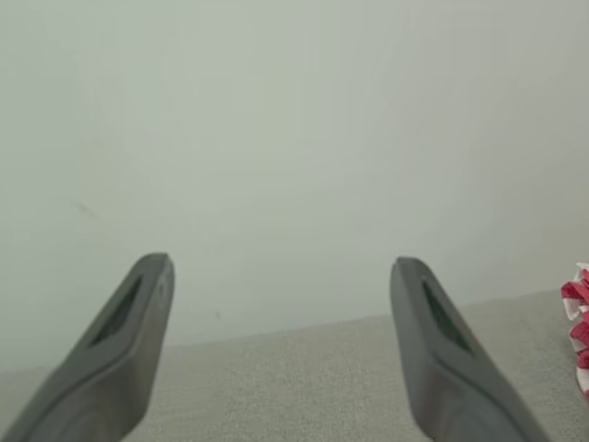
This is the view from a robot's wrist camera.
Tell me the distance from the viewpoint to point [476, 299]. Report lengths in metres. 0.735 m
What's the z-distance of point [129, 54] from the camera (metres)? 0.634 m
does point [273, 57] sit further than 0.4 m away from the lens Yes
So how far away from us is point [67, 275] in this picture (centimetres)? 72.7 cm
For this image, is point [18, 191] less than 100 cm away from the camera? Yes
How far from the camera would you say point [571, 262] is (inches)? 28.1 in
